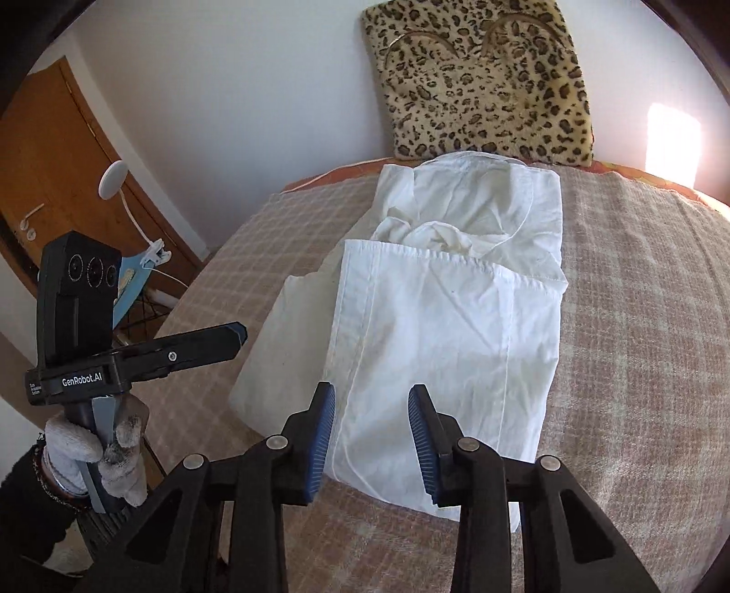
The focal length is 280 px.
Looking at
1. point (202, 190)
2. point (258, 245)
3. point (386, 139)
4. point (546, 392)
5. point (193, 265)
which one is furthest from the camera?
point (193, 265)

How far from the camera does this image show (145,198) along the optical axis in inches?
48.85

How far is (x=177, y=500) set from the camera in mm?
46

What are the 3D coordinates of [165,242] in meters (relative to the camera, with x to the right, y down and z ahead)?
(-1.306, -0.480, 1.423)

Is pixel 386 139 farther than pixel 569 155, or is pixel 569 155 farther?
pixel 386 139

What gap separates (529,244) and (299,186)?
1.933 feet

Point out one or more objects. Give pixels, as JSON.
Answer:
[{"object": "leopard-print cushion", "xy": [488, 82]}, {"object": "white clip lamp", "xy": [112, 180]}, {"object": "wooden door", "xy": [46, 136]}]

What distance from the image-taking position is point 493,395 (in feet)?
0.500

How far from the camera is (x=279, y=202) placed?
23.30 inches

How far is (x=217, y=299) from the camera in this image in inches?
16.57

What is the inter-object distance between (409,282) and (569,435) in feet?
0.501

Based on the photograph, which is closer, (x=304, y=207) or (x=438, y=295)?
(x=438, y=295)

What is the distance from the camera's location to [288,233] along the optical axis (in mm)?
453

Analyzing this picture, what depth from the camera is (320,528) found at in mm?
164

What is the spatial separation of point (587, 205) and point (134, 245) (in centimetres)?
196.2

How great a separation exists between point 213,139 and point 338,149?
54.2 cm

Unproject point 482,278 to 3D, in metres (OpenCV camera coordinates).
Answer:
(0.076, -0.025, 0.171)

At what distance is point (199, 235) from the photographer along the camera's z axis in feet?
4.816
